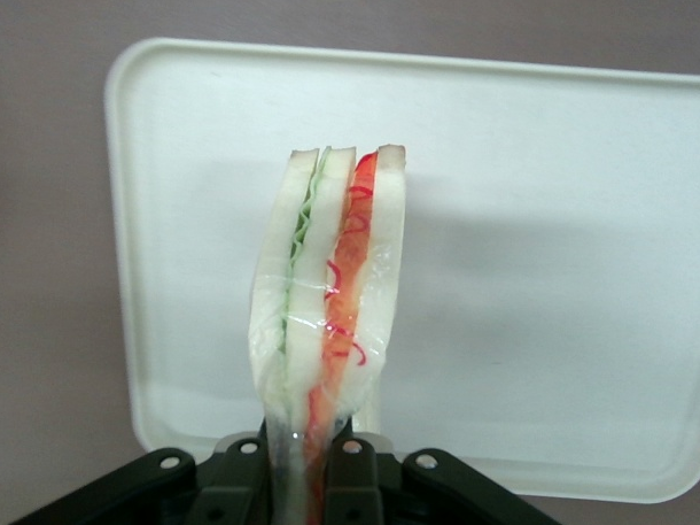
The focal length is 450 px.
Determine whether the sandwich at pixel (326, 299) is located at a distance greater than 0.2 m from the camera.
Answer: Nope
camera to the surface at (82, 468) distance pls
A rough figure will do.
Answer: 0.32 m
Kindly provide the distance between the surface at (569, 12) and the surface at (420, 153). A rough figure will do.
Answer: 0.10 m
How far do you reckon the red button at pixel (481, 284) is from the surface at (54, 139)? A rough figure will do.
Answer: I'd need a view that shows the red button, and this one doesn't.
